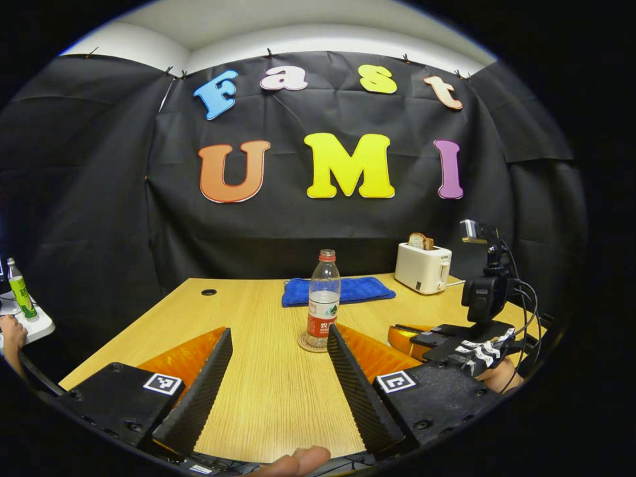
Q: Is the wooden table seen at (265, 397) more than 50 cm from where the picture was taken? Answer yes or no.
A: No
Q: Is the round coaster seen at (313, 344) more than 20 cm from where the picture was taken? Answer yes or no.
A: Yes
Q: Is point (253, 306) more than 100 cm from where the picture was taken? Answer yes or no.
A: No
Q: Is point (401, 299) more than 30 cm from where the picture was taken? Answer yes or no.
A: Yes
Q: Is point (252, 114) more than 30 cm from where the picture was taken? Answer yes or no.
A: Yes
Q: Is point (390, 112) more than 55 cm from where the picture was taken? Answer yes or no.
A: Yes
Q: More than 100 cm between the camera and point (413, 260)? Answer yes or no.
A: No
